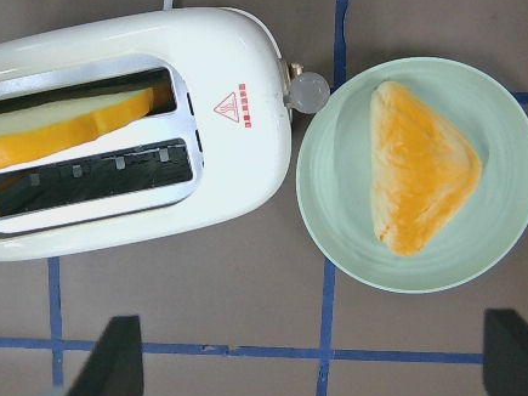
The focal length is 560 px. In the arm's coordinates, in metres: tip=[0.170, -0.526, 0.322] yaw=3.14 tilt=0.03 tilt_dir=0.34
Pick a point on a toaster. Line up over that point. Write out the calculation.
Toaster: at (198, 163)
Spot straight below the gripper: (291, 150)
Offset right in the picture ≈ -0.056 m
Offset up in the picture ≈ 0.018 m (as if seen from straight overhead; perspective puts the point's pixel below the landing spot)
Picture right, in the arm's axes = (cos(yaw), sin(yaw)) = (cos(3.14), sin(3.14)) = (-1.000, 0.002)
Picture up, in the arm's axes = (-sin(yaw), cos(yaw)) = (-0.002, -1.000)
Move = offset right · picture right + offset up · picture up = -0.056 · (-1.000, 0.002) + 0.018 · (-0.002, -1.000) = (0.056, -0.018) m
Goal = tip + move = (0.170, -0.526) + (0.056, -0.018) = (0.226, -0.544) m
Length of the move = √(0.056² + (-0.018)²) = 0.059 m
Lined up already (within 0.02 m)? 0.059 ≥ 0.02, so no
